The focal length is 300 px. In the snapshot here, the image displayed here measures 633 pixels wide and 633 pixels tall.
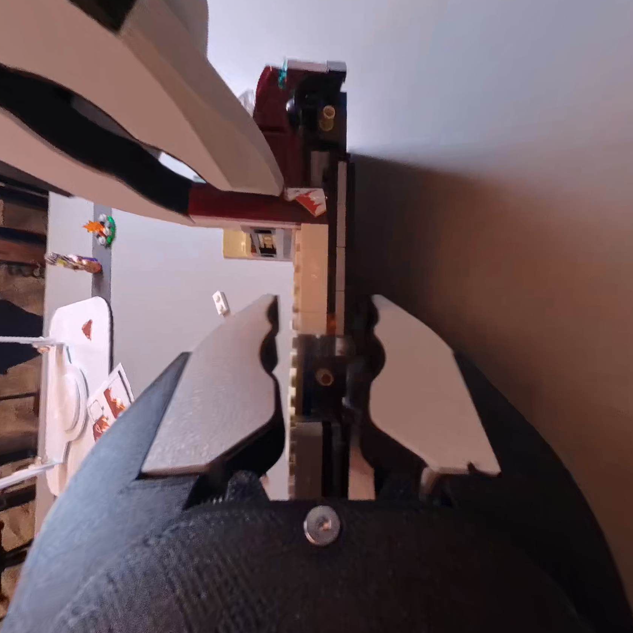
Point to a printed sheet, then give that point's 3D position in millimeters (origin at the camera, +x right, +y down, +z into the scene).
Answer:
(111, 403), at (-204, 87, 305)

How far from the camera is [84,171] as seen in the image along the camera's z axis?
0.097 m

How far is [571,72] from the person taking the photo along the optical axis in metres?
0.117

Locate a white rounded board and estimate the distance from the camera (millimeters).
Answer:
[81,368], 345 millimeters

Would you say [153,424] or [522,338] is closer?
[153,424]

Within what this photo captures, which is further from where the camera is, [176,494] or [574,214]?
[574,214]

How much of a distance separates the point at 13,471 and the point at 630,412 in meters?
3.724

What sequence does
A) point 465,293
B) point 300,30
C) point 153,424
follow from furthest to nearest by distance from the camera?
1. point 300,30
2. point 465,293
3. point 153,424

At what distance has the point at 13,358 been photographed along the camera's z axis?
160.0 cm

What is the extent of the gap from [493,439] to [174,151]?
0.359 ft

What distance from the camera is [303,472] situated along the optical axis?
0.103m

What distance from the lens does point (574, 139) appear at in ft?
0.377

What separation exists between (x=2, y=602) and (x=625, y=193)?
4.163 meters

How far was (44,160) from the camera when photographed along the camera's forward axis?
0.095 m

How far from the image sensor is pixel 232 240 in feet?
0.525

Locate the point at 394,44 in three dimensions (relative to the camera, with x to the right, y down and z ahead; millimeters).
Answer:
(41, -143, 159)

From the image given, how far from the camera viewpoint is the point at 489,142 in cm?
13.2

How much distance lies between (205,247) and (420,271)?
0.170 metres

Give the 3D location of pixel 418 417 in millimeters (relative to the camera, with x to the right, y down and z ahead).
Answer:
(25, 25, 72)
